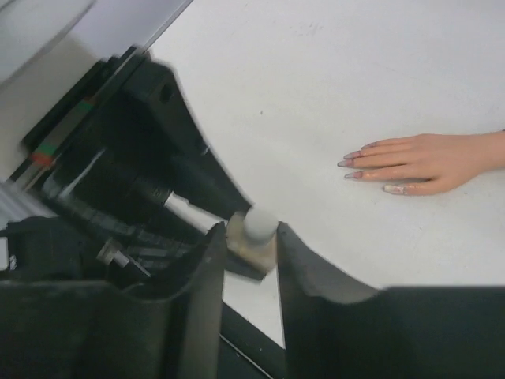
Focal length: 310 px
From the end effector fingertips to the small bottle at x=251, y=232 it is 0.014 metres.
